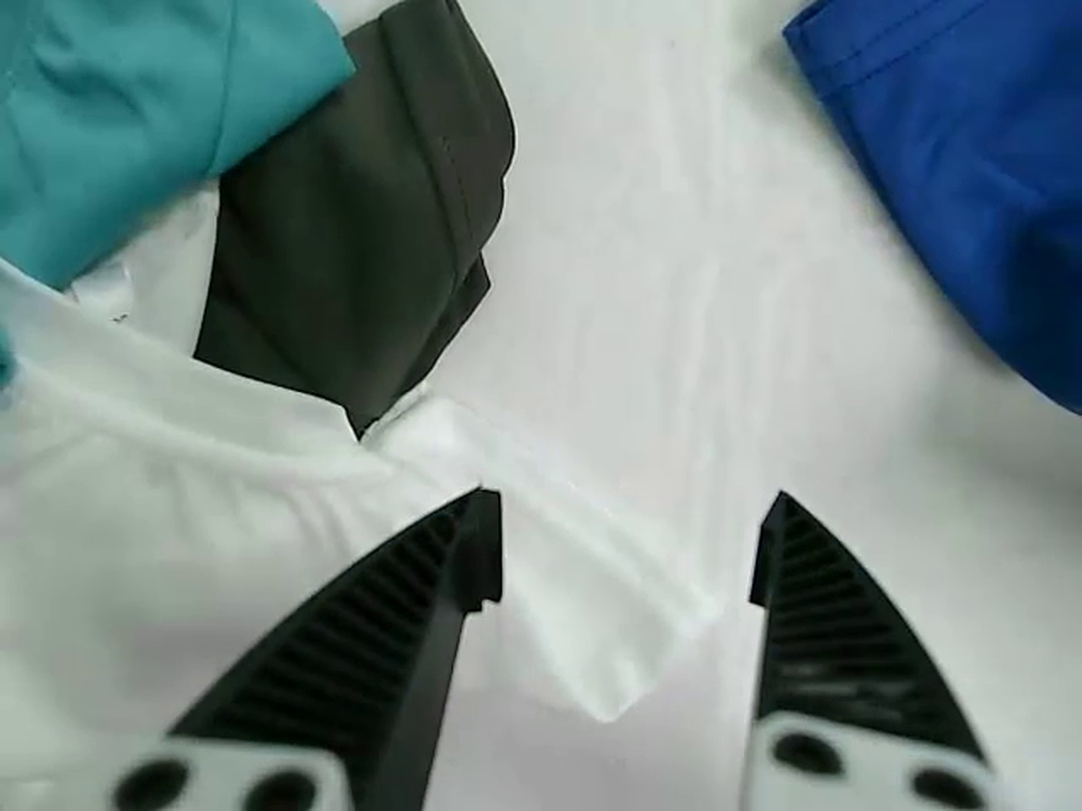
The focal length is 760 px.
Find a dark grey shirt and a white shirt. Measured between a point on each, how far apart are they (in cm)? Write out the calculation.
Dark grey shirt: pixel (354, 218), depth ≈ 18.4 cm
White shirt: pixel (202, 539), depth ≈ 21.0 cm
Gap across the image ≈ 9.5 cm
Depth gap = 21.0 − 18.4 = 2.6 cm
Straight-line distance = √(gap across the image² + depth gap²) = √(9.5² + 2.6²) = 9.8 cm
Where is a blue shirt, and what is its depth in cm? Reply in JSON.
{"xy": [966, 171], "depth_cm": 18.7}
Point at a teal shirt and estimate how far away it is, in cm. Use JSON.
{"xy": [136, 102], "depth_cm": 16.7}
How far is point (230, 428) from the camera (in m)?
0.194
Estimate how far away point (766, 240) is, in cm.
20.5
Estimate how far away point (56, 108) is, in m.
0.174
